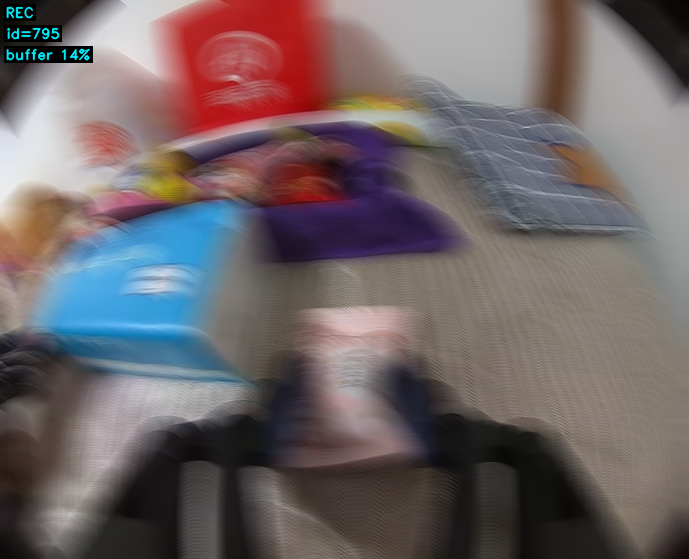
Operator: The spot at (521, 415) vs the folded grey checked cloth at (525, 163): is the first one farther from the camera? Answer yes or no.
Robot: no
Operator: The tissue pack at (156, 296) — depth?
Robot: 85 millimetres
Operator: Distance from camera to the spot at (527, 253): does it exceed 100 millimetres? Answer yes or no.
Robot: yes
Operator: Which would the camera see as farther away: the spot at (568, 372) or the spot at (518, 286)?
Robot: the spot at (518, 286)
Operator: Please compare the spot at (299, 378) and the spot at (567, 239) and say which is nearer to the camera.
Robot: the spot at (299, 378)
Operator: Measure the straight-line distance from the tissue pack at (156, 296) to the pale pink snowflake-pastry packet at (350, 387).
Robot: 87 millimetres
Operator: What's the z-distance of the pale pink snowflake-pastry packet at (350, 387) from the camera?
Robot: 102 millimetres
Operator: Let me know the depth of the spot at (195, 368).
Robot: 98 millimetres
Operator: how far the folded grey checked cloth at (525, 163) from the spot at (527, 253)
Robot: 138 millimetres
